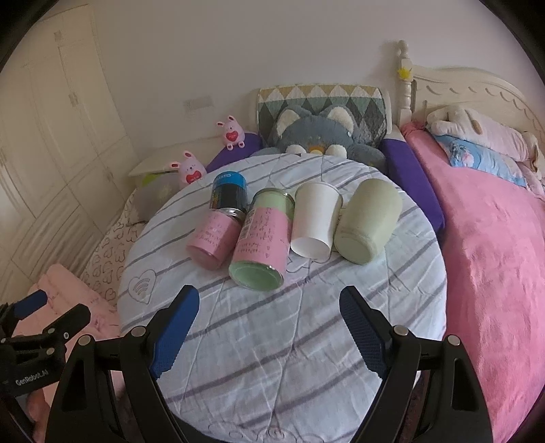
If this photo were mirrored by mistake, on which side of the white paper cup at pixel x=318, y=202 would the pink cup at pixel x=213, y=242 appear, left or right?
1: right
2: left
1
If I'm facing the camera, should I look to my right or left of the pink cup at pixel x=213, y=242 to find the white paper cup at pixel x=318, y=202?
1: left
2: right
1
